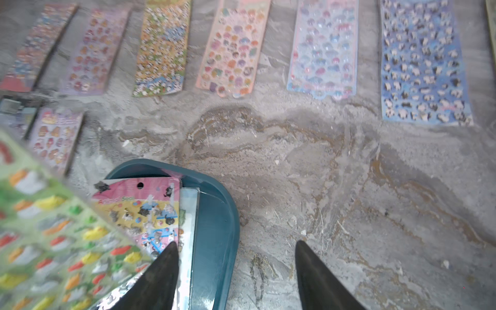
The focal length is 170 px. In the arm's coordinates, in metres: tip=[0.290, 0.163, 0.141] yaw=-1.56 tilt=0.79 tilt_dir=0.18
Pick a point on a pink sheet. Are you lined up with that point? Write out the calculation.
Pink sheet: pixel (145, 204)
Where the gripper would land if it went straight down: (256, 229)
Offset right in the picture: about -0.135 m
Offset up in the picture: about 0.027 m
Picture right, in the arm's axes = (cos(yaw), sin(yaw)) = (cos(-1.56), sin(-1.56)) = (0.011, -1.000)
Picture up, in the arm's axes = (-sin(yaw), cos(yaw)) = (1.000, 0.011)
Move = offset right * picture right + offset up * picture up = -0.135 * (0.011, -1.000) + 0.027 * (1.000, 0.011) = (0.026, 0.135) m
New position = tip + move = (0.290, 0.163) + (0.026, 0.135) = (0.316, 0.298) m
Distance to move = sqrt(0.026^2 + 0.135^2) = 0.137 m
Lined up (within 0.02 m)? 0.137 >= 0.02, so no
